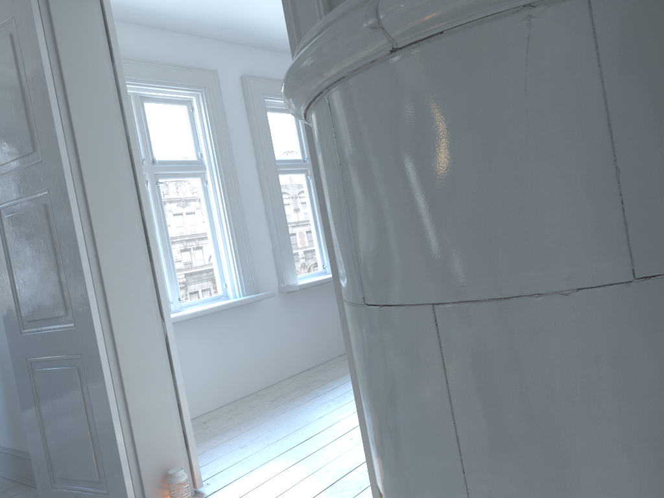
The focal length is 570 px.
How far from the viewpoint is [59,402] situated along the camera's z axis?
8.49 ft

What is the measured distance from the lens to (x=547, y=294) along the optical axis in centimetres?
65

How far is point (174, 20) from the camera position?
4.13 meters

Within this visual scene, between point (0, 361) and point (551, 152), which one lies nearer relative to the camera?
point (551, 152)

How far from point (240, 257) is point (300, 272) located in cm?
83

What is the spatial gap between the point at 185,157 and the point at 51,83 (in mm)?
1965

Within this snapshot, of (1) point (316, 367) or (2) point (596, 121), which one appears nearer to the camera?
(2) point (596, 121)

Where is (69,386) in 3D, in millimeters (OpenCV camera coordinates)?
(-1156, 558, 2533)

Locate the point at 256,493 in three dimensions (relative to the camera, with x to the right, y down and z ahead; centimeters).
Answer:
(-34, 105, 258)

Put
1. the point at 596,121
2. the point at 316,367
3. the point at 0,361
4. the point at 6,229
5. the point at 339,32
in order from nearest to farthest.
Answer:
the point at 596,121, the point at 339,32, the point at 6,229, the point at 0,361, the point at 316,367

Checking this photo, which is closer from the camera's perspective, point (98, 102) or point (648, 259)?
point (648, 259)

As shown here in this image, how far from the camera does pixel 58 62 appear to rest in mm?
2432

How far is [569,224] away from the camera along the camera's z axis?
632 mm

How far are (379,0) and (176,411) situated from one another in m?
2.37

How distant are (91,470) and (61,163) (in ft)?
4.37

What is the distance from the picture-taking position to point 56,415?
8.57 ft

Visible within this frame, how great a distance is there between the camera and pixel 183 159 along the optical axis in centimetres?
434

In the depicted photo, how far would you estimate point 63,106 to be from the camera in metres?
2.43

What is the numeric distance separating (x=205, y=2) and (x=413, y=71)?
372 cm

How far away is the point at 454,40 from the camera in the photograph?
2.16 ft

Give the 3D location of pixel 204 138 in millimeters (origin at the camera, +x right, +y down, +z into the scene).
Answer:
(-978, -929, 4411)

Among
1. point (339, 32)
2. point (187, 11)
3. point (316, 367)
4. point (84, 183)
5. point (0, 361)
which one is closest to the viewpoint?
point (339, 32)

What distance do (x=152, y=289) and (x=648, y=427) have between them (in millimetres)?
2330
